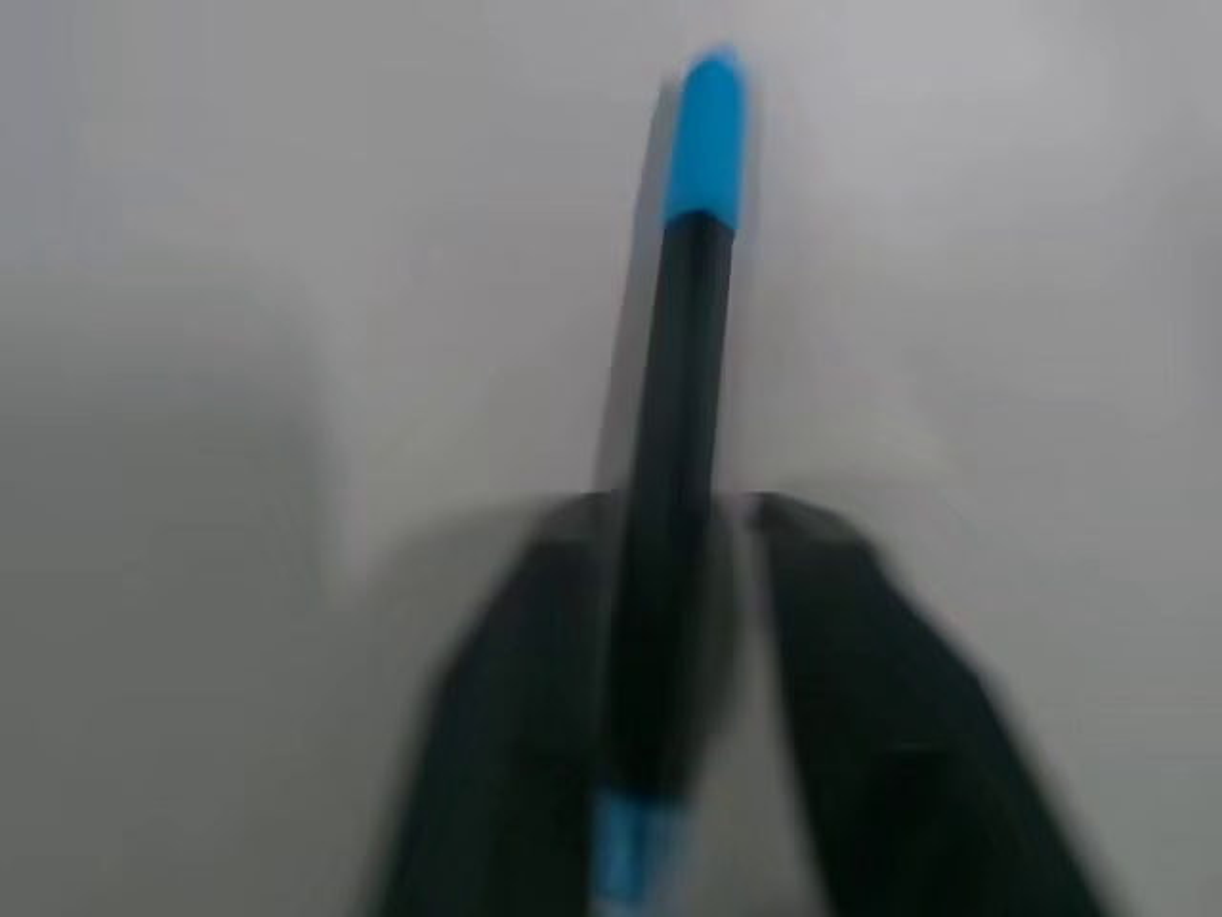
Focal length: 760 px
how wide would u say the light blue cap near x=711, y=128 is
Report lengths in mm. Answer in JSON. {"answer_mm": 10}
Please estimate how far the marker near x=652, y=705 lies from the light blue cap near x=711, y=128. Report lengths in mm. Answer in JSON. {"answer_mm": 80}
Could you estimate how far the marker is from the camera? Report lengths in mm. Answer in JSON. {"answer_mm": 88}
